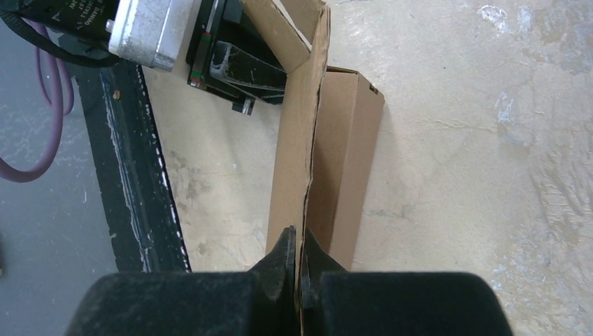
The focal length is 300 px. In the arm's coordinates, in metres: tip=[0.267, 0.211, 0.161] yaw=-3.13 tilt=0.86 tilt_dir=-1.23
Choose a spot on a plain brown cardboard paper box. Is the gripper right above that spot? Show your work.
Plain brown cardboard paper box: pixel (319, 204)
Where the gripper would land: (333, 208)
Gap right in the image ≈ -0.010 m
Gap up in the image ≈ 0.002 m
Image right, in the arm's axes = (cos(yaw), sin(yaw)) = (cos(-3.13), sin(-3.13)) = (-1.000, -0.012)
Image up, in the arm's axes = (-sin(yaw), cos(yaw)) = (0.012, -1.000)
Move = gap right · image right + gap up · image up = -0.010 · (-1.000, -0.012) + 0.002 · (0.012, -1.000) = (0.010, -0.002) m
New position = tip + move = (0.267, 0.211) + (0.010, -0.002) = (0.277, 0.209) m
Length of the move = √(0.010² + (-0.002)²) = 0.010 m
Lined up (within 0.02 m)? 0.010 < 0.02, so yes
